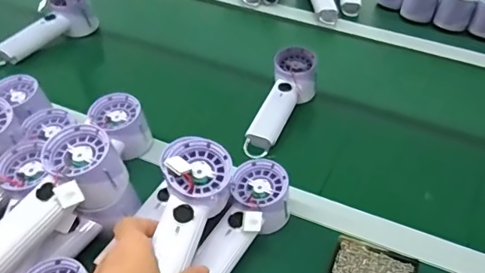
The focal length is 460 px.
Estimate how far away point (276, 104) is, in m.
0.645
